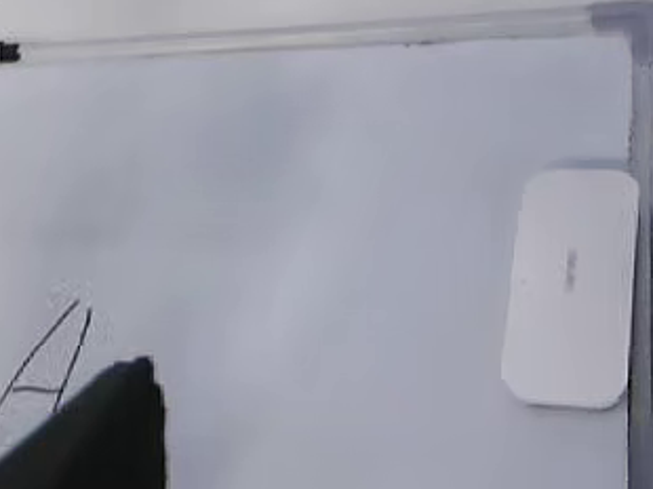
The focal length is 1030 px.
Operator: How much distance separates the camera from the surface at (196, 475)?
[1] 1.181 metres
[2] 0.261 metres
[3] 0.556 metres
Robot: 3
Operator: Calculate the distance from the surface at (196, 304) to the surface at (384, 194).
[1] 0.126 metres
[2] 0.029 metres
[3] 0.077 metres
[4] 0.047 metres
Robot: 1
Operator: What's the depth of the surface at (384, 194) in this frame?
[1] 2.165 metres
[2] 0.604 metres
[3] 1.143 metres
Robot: 2
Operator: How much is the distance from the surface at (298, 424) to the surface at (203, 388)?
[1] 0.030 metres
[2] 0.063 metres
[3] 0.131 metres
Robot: 2
